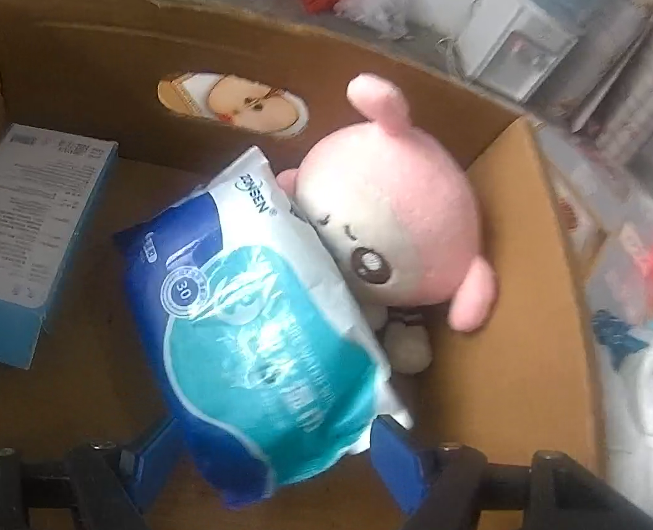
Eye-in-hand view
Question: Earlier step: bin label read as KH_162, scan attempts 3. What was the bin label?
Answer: The bin label was KH_162.

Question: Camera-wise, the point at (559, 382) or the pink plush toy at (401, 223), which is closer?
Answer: the point at (559, 382)

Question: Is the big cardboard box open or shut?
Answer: Open at the top

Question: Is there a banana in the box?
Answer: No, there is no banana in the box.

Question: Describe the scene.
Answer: A gripper with blue pads reaches into a cardboard box holding a blue, teal and white soft package, a pink and white plush toy and a blue and white carton. The package leans against the plush toy, and the carton is at the left. Outside the box is a cluttered, blurry background.

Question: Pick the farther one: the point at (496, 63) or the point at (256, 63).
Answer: the point at (496, 63)

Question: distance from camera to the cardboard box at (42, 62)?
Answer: 18.8 cm

